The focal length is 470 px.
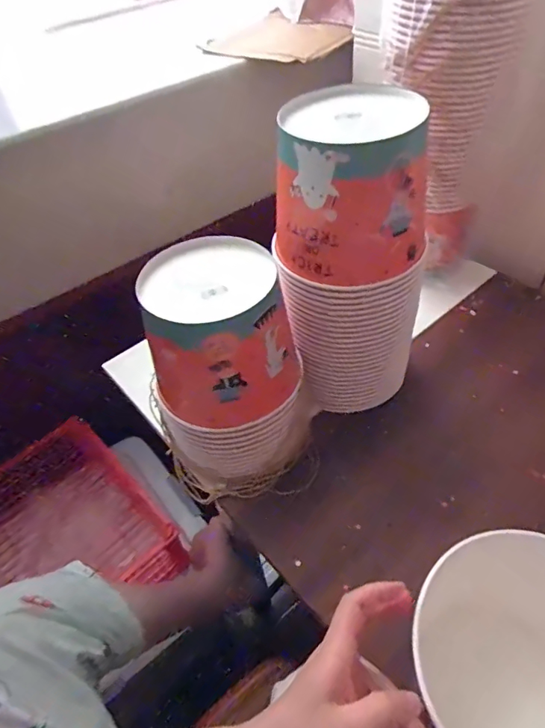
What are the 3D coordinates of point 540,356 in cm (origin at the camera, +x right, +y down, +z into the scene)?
(37.8, -1.1, 66.8)

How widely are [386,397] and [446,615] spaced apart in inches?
10.95

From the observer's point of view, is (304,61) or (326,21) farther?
(326,21)

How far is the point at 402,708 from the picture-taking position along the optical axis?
274mm

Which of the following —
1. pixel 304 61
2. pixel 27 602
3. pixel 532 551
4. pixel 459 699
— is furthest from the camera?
pixel 304 61

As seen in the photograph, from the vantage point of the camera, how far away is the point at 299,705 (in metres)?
0.282

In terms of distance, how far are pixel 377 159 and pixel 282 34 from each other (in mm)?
936

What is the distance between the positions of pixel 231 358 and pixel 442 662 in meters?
0.330

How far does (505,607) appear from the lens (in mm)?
400

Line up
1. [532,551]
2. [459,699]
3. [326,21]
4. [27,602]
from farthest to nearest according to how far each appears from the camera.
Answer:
[326,21]
[27,602]
[459,699]
[532,551]

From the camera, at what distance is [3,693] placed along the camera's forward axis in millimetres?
506

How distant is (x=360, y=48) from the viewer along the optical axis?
3.023ft

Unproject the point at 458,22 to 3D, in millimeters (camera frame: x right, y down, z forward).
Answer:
(204, -376, 521)

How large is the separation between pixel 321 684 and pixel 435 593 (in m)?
0.185

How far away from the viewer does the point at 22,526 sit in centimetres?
100.4

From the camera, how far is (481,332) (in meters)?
0.699

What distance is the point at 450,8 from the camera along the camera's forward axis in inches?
20.31

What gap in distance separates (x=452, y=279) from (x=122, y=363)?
563mm

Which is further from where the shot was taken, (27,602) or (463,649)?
(27,602)

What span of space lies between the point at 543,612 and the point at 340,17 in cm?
116.3

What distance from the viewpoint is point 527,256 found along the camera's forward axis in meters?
0.747

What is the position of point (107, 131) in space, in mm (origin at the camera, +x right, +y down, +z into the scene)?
(-251, -355, 724)

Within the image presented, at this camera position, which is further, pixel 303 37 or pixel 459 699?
pixel 303 37
